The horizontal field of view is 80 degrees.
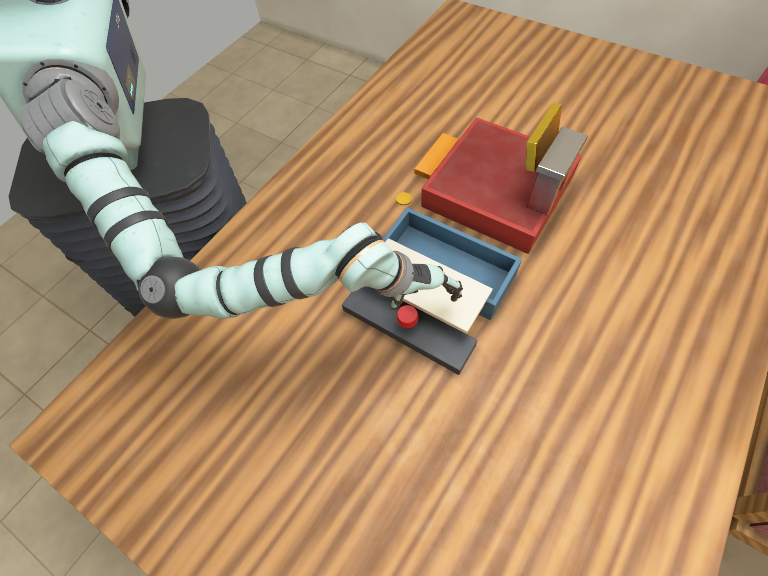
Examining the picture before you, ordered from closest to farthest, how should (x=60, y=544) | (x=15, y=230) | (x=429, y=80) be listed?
1. (x=429, y=80)
2. (x=60, y=544)
3. (x=15, y=230)

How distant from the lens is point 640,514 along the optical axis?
0.708 metres

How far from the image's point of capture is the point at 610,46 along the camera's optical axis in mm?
1301

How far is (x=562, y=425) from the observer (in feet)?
2.564

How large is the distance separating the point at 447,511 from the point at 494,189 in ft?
2.070

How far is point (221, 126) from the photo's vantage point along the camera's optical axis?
92.88 inches

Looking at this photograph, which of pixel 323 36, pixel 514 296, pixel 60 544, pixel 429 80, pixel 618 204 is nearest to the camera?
pixel 514 296

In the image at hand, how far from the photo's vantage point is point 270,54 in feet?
8.707

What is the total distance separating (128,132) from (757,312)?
4.027 feet

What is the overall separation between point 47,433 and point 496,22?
1535mm

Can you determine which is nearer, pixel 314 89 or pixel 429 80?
pixel 429 80

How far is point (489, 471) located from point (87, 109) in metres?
0.828

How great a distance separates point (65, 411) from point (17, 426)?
3.539 ft

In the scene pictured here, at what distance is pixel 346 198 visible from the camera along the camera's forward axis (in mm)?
1065

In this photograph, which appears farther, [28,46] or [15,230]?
[15,230]

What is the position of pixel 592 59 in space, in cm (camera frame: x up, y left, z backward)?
(63.7, -58.1, -127.6)

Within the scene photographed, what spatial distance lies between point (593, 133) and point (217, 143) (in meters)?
0.937

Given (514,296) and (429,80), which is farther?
(429,80)

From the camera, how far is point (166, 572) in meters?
0.702

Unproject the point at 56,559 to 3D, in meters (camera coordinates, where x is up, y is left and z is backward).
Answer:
(-0.828, 0.999, -1.396)

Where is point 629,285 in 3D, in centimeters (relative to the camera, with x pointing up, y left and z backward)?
(0.5, -48.9, -91.1)

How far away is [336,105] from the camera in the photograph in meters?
2.395

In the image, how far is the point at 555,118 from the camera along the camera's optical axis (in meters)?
0.842
